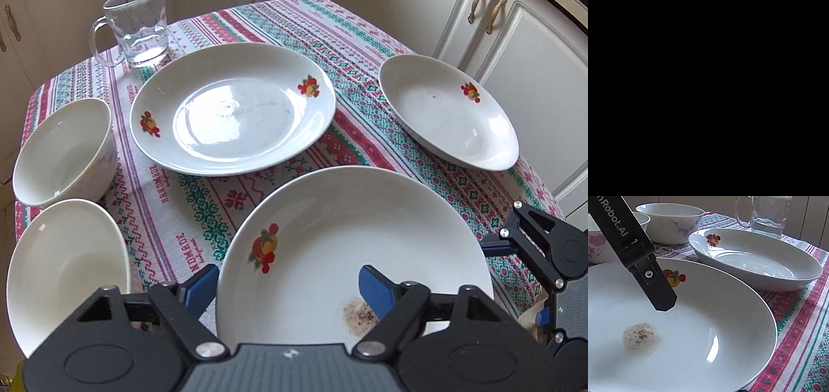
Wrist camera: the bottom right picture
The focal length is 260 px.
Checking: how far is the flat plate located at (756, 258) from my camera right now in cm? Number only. 38.8
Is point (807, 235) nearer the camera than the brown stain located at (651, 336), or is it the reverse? brown stain located at (651, 336)
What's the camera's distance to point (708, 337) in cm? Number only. 20.2
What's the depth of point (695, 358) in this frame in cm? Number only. 17.9
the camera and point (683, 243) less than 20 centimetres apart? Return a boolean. false
